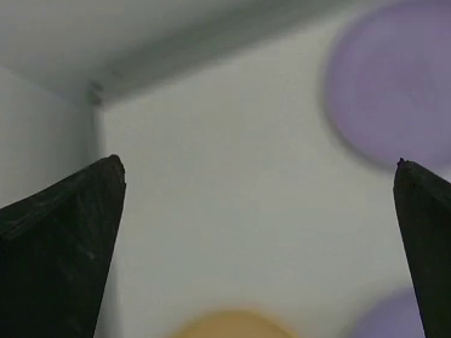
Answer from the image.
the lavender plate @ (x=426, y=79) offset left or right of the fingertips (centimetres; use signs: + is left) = -15.9
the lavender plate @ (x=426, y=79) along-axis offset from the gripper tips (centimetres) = 26.4
